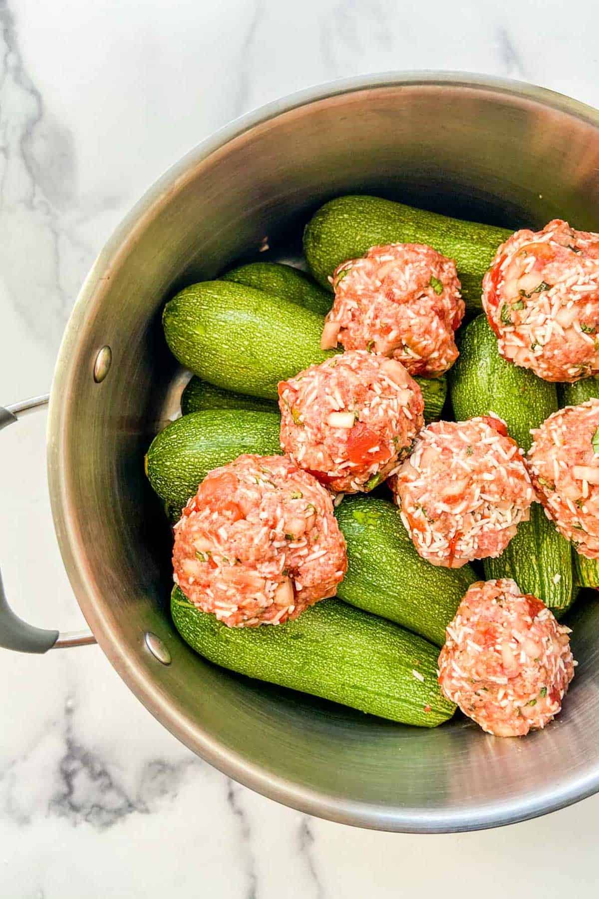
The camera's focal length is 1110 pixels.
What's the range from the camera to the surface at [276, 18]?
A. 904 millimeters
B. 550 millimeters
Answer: B
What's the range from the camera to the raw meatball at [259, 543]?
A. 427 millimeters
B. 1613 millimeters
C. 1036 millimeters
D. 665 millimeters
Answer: A
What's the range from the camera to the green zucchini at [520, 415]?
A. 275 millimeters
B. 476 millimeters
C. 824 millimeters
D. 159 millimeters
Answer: B
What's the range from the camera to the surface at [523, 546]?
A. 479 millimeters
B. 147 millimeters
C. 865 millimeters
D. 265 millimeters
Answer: A
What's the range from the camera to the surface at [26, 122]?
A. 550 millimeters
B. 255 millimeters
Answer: A
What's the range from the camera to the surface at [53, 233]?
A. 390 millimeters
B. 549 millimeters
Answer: B
